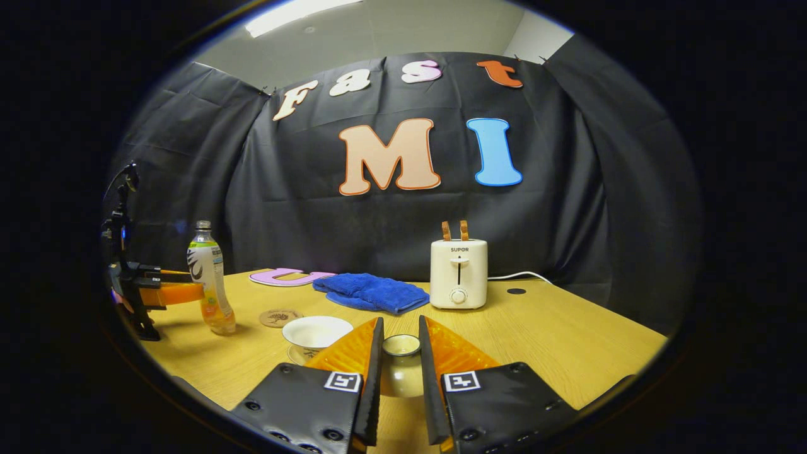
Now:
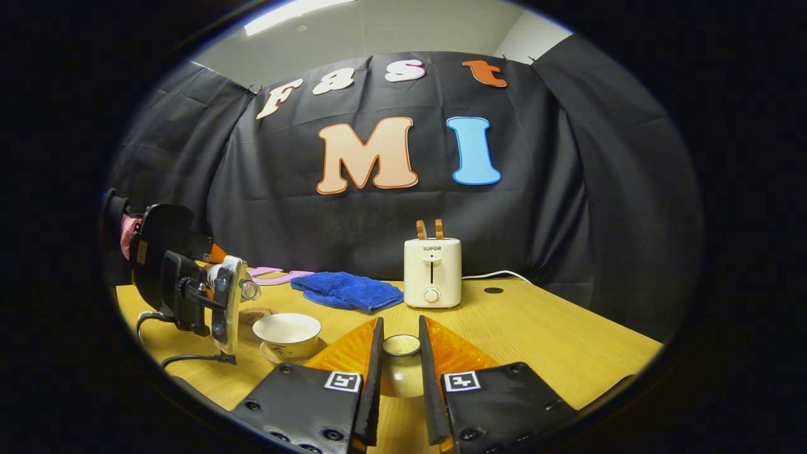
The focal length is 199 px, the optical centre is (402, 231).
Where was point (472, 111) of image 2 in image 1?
[491, 113]
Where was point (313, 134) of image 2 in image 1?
[333, 136]
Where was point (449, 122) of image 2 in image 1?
[469, 123]
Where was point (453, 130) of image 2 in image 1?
[474, 132]
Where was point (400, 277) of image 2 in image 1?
[425, 278]
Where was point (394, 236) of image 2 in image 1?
[418, 237]
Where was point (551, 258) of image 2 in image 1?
[571, 258]
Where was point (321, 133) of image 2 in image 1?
[342, 135]
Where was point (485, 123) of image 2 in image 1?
[505, 125]
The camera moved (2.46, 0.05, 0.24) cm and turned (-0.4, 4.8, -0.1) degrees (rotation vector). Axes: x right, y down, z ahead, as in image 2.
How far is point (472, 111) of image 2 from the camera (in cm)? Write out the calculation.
Same point in image 1: (491, 113)
Lens distortion: too large to triangulate
Depth by eye ≈ 63.6 cm
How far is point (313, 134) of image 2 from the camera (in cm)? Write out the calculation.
Same point in image 1: (333, 136)
Lens distortion: too large to triangulate
Depth by eye ≈ 73.9 cm
